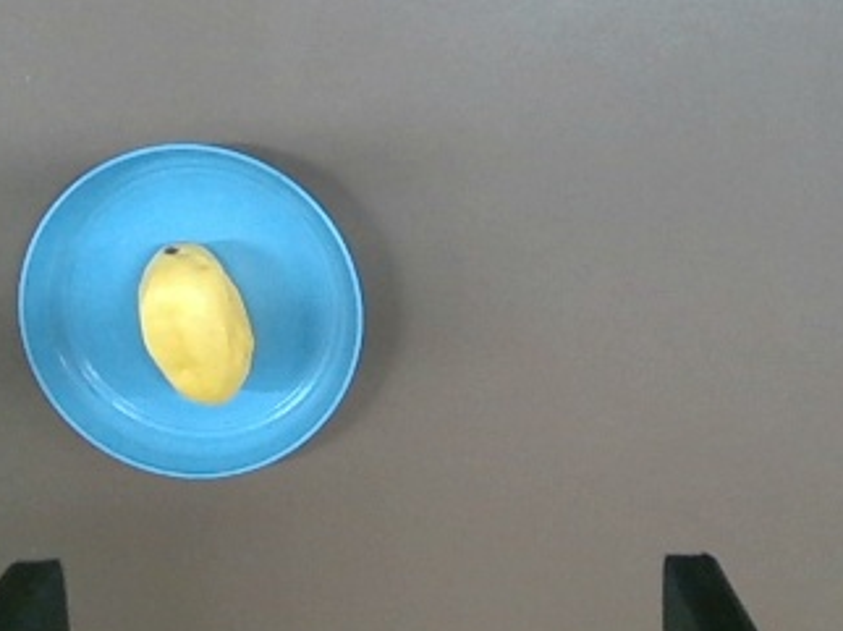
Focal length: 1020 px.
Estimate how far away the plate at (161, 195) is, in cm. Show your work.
Real size ≈ 19.5 cm
Edges: (69, 189), (313, 434)
Size in the image = √((313 - 69)² + (434 - 189)²) = 346 px
Depth = focal length × real size / size in the image = 1020 × 19.5 / 346 = 57.5 cm
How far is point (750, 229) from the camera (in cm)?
58.1
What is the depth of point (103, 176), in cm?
56.7
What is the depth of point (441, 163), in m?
0.579
